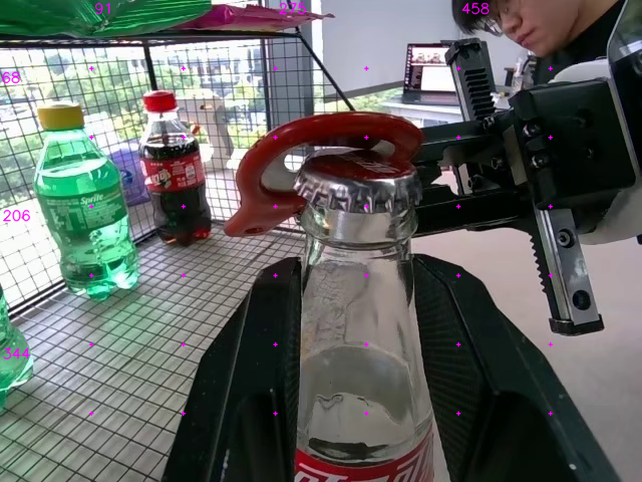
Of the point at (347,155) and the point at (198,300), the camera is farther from the point at (198,300).
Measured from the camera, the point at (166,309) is 0.330 metres away.
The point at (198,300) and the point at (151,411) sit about 0.114 metres from each other.
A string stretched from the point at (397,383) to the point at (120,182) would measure 0.300 metres.
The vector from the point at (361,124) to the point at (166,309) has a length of 0.292 metres.
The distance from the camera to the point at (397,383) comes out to 0.107 metres.
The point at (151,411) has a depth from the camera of 0.239 metres.
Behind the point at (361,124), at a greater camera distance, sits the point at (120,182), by 0.241 metres.
